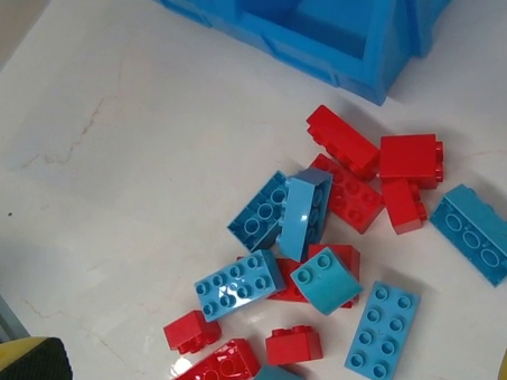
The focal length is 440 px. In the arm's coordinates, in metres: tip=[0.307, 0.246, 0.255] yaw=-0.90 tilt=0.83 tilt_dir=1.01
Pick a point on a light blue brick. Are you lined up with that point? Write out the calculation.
Light blue brick: pixel (387, 315)
Where the gripper would land if lowered straight down: (392, 348)
Offset right in the picture ~ -0.003 m
Offset up in the picture ~ 0.022 m
Picture right, in the arm's axes = (cos(yaw), sin(yaw)) = (cos(-0.90), sin(-0.90)) = (0.622, -0.783)
Picture up, in the arm's axes = (-sin(yaw), cos(yaw)) = (0.783, 0.622)
Move = offset right * picture right + offset up * picture up = -0.003 * (0.622, -0.783) + 0.022 * (0.783, 0.622) = (0.015, 0.016) m
Target = tip + move = (0.307, 0.246) + (0.015, 0.016) = (0.322, 0.262) m
Length of the move = sqrt(0.015**2 + 0.016**2) = 0.022 m
Lined up (within 0.02 m)? 0.022 >= 0.02, so no
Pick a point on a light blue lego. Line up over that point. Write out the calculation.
Light blue lego: pixel (470, 225)
Where the gripper would land if lowered straight down: (392, 348)
Offset right in the picture ~ 0.056 m
Offset up in the picture ~ 0.079 m
Picture right, in the arm's axes = (cos(yaw), sin(yaw)) = (cos(-0.90), sin(-0.90)) = (0.622, -0.783)
Picture up, in the arm's axes = (-sin(yaw), cos(yaw)) = (0.783, 0.622)
Move = offset right * picture right + offset up * picture up = 0.056 * (0.622, -0.783) + 0.079 * (0.783, 0.622) = (0.097, 0.005) m
Target = tip + move = (0.307, 0.246) + (0.097, 0.005) = (0.404, 0.251) m
Length of the move = sqrt(0.097**2 + 0.005**2) = 0.097 m
Already lined up (within 0.02 m)? 0.097 >= 0.02, so no
